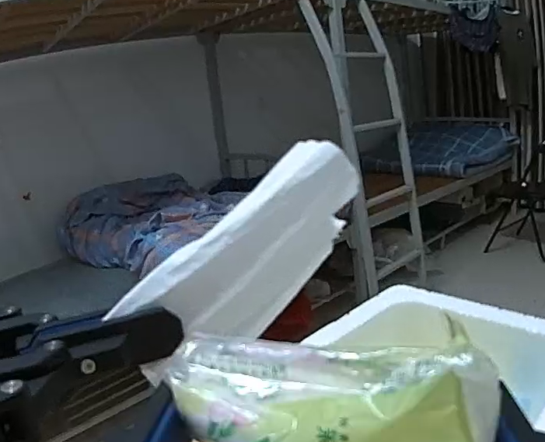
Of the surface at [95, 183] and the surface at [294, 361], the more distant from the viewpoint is the surface at [95, 183].
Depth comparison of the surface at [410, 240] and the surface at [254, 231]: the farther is the surface at [410, 240].
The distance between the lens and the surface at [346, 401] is 0.09 m.
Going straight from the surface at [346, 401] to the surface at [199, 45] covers 2.72 m.
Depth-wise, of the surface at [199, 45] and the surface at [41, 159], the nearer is the surface at [41, 159].
